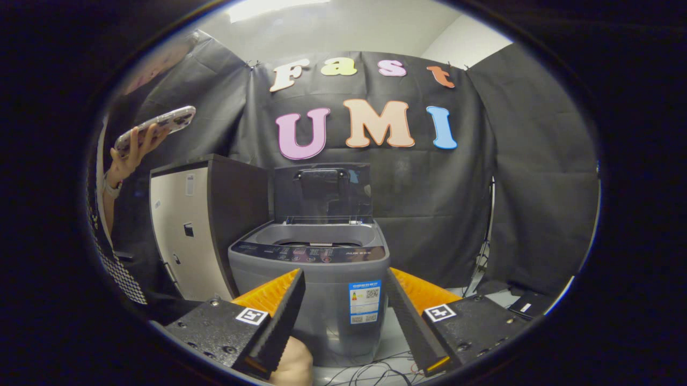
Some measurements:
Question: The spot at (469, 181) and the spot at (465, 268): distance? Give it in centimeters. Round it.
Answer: It's about 62 centimeters.

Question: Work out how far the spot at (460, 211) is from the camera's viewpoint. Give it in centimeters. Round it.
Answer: About 82 centimeters from the camera.

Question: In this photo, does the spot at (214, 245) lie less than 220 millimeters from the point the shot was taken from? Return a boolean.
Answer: False

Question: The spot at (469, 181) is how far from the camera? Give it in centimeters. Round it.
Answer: I'd say 80 centimeters.

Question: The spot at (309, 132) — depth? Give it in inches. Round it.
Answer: 33 inches.

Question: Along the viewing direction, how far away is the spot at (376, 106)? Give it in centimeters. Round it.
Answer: 81 centimeters or so.

